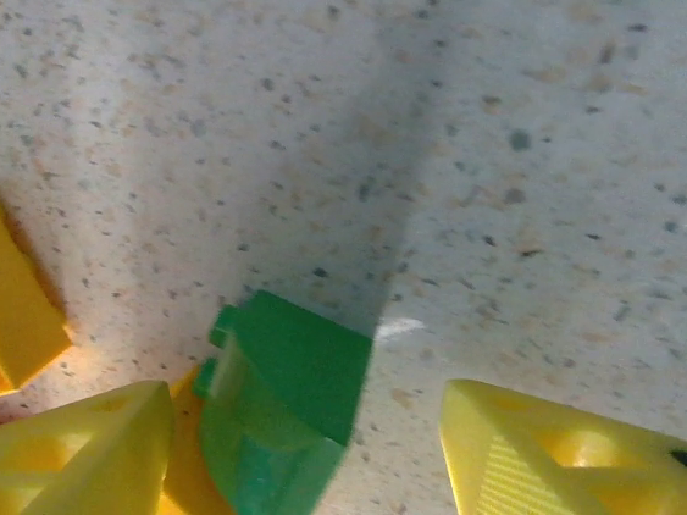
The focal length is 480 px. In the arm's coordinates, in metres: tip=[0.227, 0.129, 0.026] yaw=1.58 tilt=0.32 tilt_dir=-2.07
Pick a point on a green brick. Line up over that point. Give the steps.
Green brick: at (284, 405)
Going straight down, the gripper lands at: (305, 404)
Error right in the image ≈ -0.001 m
Error up in the image ≈ 0.009 m
Image right, in the arm's axes = (cos(yaw), sin(yaw)) = (cos(1.58), sin(1.58)) = (-0.009, 1.000)
Image up, in the arm's axes = (-sin(yaw), cos(yaw)) = (-1.000, -0.009)
Move = error right × image right + error up × image up = -0.001 × (-0.009, 1.000) + 0.009 × (-1.000, -0.009) = (-0.009, -0.001) m
New position = tip + move = (0.227, 0.129) + (-0.009, -0.001) = (0.218, 0.128) m
Length of the move = √((-0.009)² + (-0.001)²) = 0.009 m
Lined up before moving (within 0.02 m)? 0.009 < 0.02, so yes
